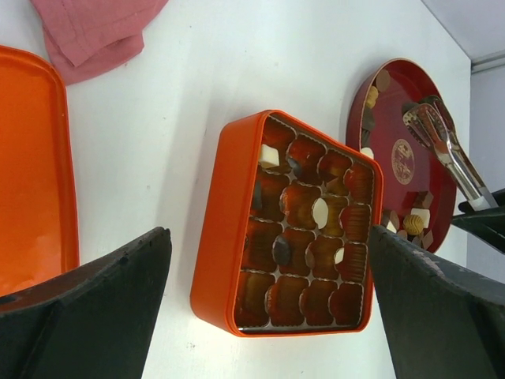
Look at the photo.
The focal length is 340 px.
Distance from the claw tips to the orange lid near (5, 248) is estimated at 6.7 inches.
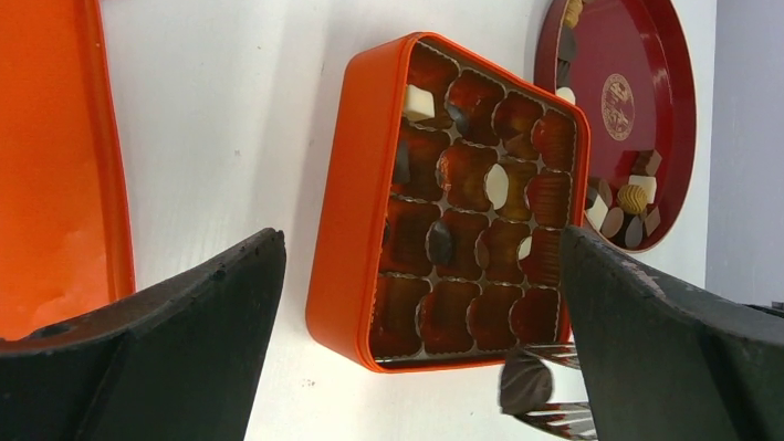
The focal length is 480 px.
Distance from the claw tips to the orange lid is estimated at 6.4 inches.
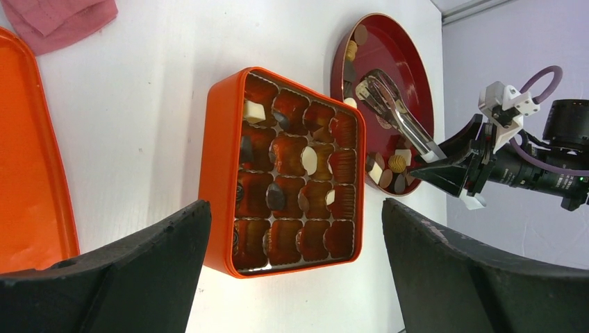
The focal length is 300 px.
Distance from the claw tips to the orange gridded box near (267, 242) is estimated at 5.6 inches.
